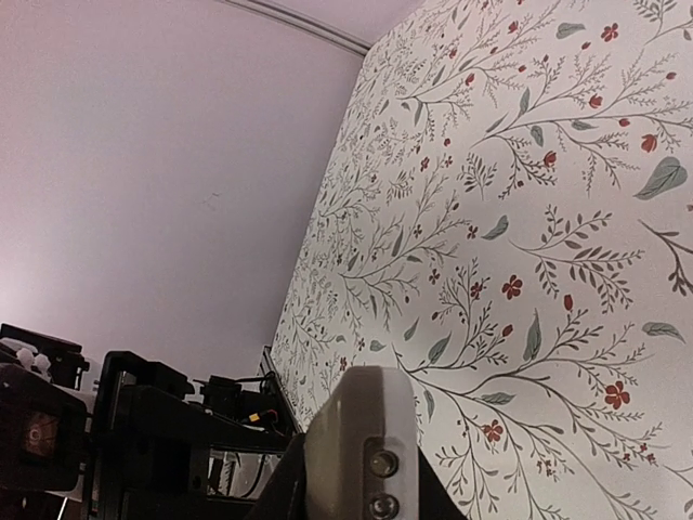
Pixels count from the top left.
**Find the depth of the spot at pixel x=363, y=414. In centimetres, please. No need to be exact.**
6 centimetres

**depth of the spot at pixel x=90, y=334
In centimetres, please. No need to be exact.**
66 centimetres

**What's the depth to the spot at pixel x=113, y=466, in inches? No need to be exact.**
5 inches

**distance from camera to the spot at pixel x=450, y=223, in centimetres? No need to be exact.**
31 centimetres

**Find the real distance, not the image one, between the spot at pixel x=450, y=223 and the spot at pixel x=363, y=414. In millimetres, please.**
274 millimetres

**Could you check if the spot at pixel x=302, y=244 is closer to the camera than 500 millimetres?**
no

